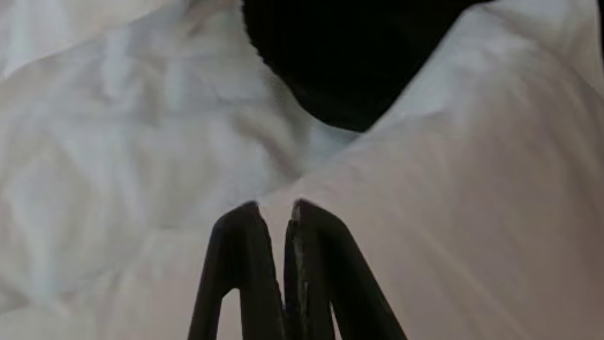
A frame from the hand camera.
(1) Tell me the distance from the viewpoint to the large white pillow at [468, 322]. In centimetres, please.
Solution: 23.0 cm
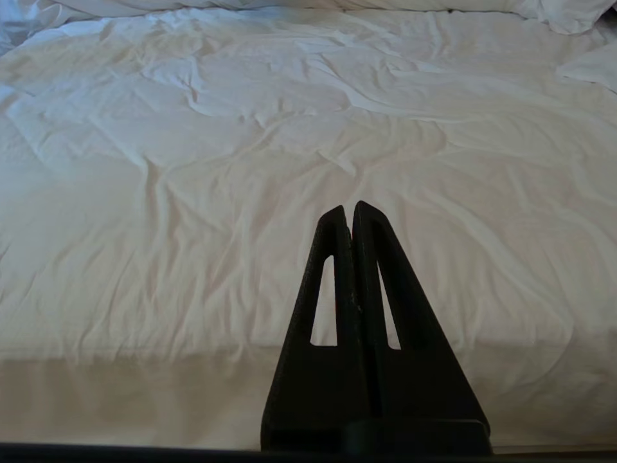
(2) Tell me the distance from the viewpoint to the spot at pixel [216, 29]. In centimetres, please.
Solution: 107.6 cm
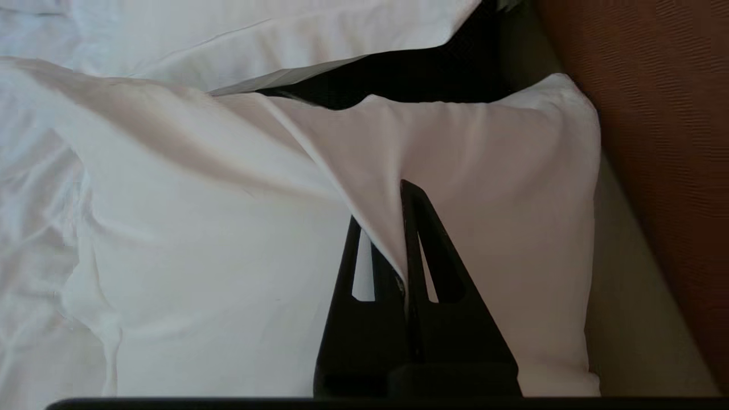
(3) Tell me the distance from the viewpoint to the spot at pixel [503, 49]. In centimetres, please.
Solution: 55.3 cm
